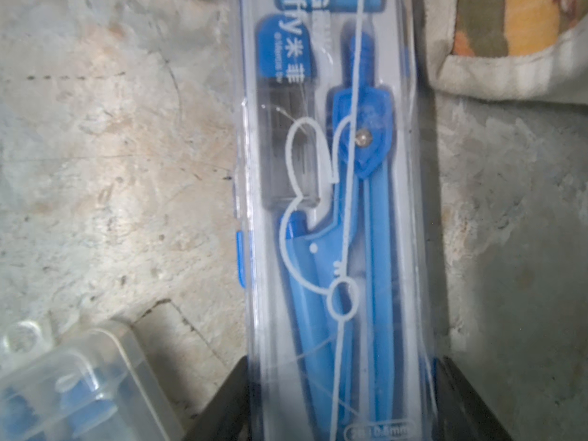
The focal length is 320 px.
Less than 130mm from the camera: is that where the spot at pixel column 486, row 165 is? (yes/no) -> yes
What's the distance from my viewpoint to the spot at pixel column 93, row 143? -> 108mm
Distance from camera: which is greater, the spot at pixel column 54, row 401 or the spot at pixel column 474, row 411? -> the spot at pixel column 54, row 401
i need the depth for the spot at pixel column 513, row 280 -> 105mm
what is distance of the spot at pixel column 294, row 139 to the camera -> 90mm
